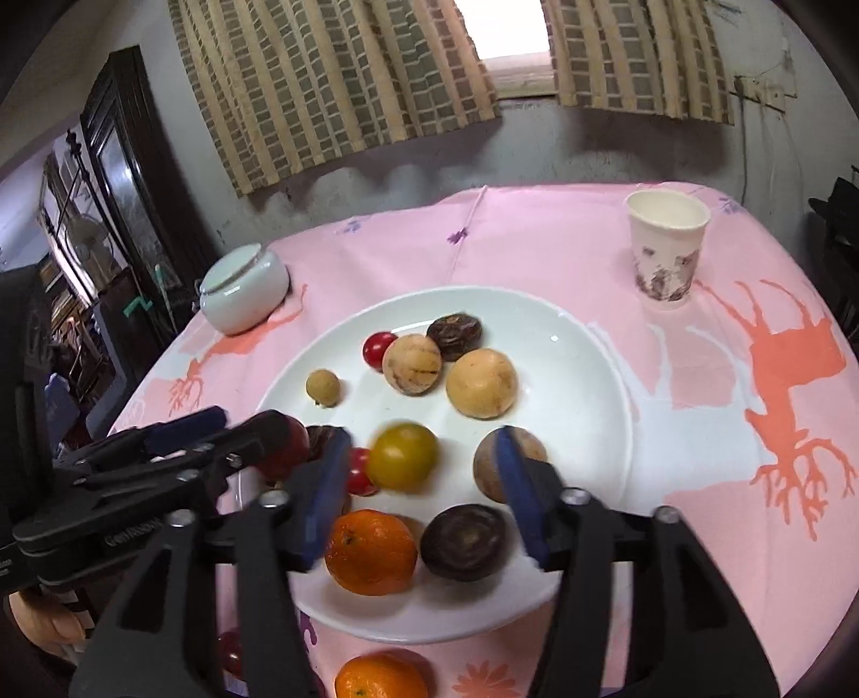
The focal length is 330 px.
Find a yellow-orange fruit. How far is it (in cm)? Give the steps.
Location: (403, 457)
Opposite edges: (369, 449), (437, 464)
Size in pixels = √((437 − 369)² + (464 − 449)²) = 70 px
Actual size ≈ 3.7 cm
Distance = focal length × actual size / size in pixels = 330 × 3.7 / 70 = 17.4 cm
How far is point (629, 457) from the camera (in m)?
0.130
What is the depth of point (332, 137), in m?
0.780
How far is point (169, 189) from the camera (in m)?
0.930
